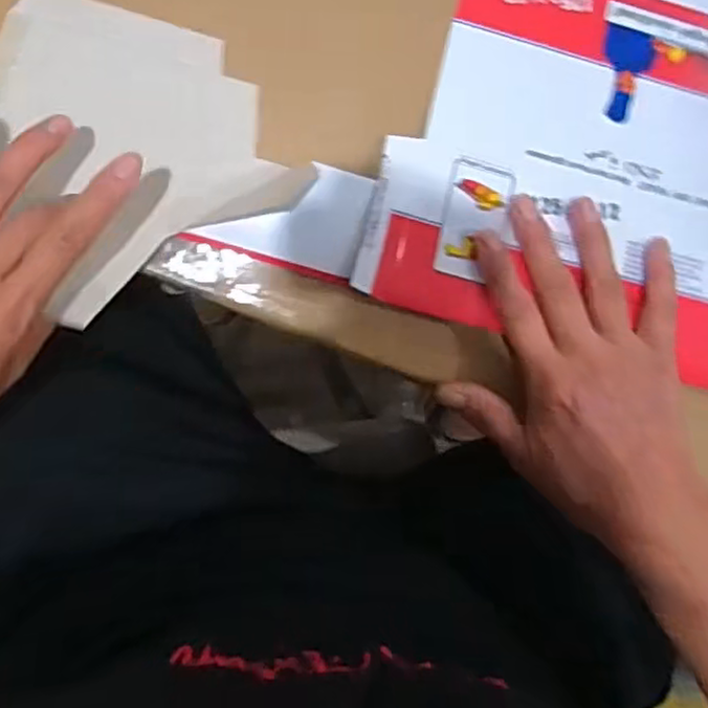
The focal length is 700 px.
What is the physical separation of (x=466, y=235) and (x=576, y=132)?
0.294ft

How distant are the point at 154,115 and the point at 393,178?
5.19 inches

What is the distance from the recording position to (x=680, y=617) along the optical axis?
35.4 centimetres

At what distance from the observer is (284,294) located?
1.226 ft

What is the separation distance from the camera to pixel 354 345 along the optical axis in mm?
380

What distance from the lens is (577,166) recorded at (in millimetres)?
379

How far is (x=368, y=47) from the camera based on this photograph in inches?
19.07

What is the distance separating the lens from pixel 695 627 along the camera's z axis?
1.151 ft

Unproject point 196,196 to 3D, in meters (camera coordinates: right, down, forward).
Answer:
(-0.082, -0.086, 0.353)

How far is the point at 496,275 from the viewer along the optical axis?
1.202 feet

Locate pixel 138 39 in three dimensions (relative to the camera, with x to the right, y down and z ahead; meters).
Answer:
(-0.115, -0.171, 0.344)

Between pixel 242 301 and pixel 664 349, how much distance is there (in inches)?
8.50

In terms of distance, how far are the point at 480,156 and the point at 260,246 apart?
0.129m

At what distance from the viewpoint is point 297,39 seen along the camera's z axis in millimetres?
479

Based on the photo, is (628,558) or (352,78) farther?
(352,78)

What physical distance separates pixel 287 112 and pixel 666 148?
10.22 inches

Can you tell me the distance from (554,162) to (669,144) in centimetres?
6.9

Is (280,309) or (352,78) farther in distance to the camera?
(352,78)

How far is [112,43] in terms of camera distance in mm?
342

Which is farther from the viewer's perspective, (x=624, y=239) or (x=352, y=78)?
(x=352, y=78)

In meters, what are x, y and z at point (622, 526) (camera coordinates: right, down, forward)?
(0.125, 0.071, 0.359)
